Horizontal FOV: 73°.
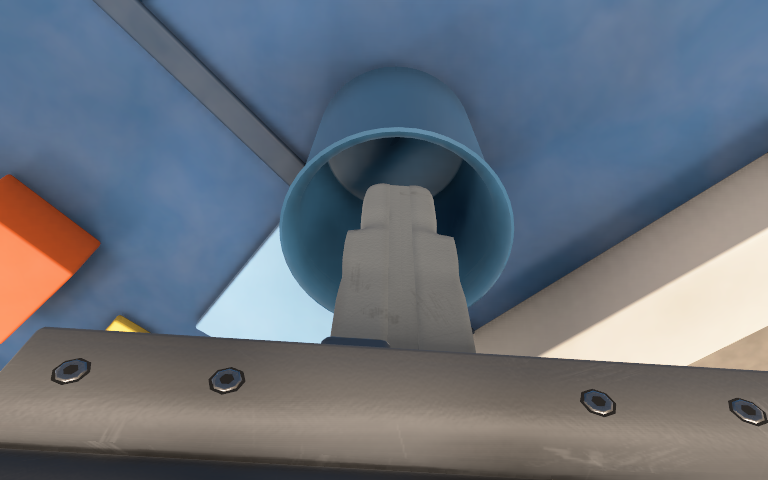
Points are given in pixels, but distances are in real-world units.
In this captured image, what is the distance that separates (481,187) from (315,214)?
74mm

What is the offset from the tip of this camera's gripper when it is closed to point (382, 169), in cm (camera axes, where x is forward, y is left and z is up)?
(11.9, 0.5, 3.0)

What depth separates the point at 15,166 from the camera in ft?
0.94

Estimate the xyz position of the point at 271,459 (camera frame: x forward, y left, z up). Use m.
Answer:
(0.062, 0.013, -0.026)

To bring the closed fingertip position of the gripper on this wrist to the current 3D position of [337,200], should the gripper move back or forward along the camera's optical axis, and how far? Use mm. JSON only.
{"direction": "forward", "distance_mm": 107}

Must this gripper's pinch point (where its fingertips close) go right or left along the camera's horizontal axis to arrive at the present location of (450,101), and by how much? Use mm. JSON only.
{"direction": "right", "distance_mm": 26}

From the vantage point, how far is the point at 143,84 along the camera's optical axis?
0.865ft

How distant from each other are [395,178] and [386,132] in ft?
0.38

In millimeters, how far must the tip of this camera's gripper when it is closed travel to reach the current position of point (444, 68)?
124

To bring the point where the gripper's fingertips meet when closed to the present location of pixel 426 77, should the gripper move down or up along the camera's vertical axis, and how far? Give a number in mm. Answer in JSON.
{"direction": "up", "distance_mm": 68}

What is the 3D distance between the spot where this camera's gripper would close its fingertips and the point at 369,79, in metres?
0.10

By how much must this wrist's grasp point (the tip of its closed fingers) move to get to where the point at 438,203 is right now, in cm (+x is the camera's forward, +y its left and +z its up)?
(11.7, -2.5, 1.1)

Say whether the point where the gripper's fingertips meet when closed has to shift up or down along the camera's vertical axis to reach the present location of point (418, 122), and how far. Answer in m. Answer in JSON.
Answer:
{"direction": "up", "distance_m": 0.033}

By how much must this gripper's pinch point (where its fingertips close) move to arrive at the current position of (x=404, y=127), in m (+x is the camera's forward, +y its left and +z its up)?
(0.015, -0.003, 0.030)

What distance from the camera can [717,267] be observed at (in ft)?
0.84

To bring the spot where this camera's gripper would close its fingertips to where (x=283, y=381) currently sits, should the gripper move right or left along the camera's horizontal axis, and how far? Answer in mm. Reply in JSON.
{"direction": "left", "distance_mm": 18}

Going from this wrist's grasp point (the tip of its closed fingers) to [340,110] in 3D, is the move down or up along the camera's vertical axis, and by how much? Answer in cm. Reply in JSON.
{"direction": "up", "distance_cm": 4.6}

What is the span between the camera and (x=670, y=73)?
0.845 ft

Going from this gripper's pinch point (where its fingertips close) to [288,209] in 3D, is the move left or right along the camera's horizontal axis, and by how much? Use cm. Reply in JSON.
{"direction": "left", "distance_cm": 3.8}

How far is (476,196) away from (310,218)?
75 mm
